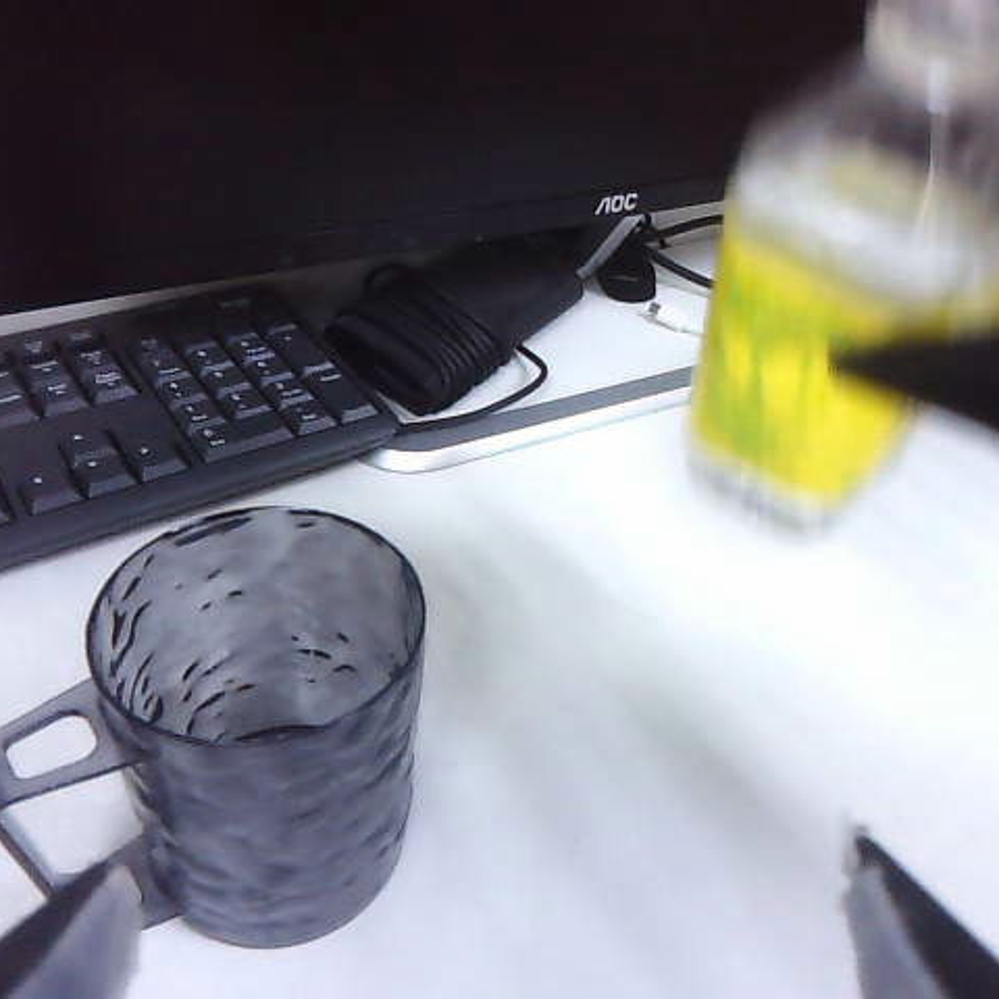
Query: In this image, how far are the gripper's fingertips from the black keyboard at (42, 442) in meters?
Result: 0.339
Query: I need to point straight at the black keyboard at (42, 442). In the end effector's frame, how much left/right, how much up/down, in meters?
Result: 0.198 left; 0.078 down
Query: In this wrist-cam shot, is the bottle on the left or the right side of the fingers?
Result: right
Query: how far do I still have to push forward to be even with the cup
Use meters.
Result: 0.161
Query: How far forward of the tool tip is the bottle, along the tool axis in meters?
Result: 0.141
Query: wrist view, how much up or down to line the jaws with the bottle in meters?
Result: 0.038 up
